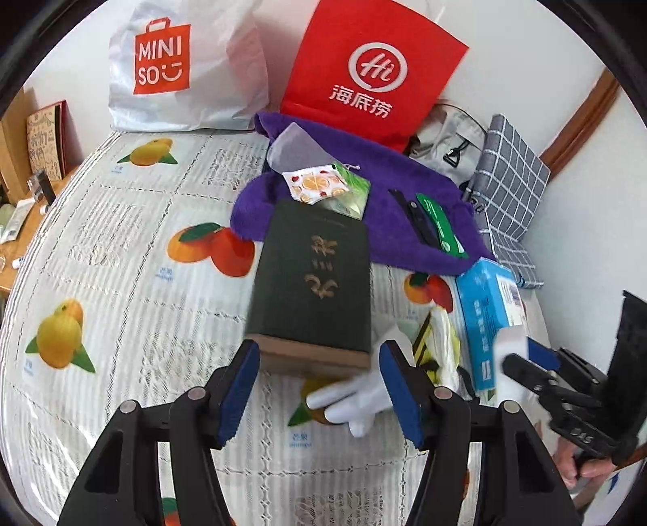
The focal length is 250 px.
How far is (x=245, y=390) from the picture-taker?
0.295 feet

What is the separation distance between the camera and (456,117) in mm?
323

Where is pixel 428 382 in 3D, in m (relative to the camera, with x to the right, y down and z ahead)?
(0.040, 0.037, 0.079)

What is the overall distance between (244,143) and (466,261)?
1.104ft

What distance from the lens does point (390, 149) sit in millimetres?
356

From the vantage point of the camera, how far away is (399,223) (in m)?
0.313

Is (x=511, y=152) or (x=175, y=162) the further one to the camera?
(x=511, y=152)

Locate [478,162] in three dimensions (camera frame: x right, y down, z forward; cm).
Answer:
(30.3, -22.6, 36.4)

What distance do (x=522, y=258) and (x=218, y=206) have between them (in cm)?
58.1

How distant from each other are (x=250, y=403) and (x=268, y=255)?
4.23 inches

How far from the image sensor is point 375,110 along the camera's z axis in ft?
1.031

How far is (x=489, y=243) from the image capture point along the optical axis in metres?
0.338

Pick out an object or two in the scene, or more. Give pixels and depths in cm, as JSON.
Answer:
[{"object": "green wipes pack", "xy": [438, 227], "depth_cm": 34.5}, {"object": "red paper bag", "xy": [371, 77], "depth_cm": 26.3}, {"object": "purple towel", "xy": [404, 202], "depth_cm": 34.2}, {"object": "dark green book", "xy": [313, 279], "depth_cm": 15.5}, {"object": "white glove", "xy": [355, 399], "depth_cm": 15.5}, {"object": "fruit-print packet", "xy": [313, 184], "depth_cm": 23.7}]

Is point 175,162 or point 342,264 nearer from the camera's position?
point 342,264

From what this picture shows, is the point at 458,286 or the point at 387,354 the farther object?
the point at 458,286

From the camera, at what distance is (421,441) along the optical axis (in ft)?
0.193

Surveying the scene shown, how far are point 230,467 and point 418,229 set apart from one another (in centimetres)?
34.3

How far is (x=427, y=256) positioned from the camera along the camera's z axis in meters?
0.258
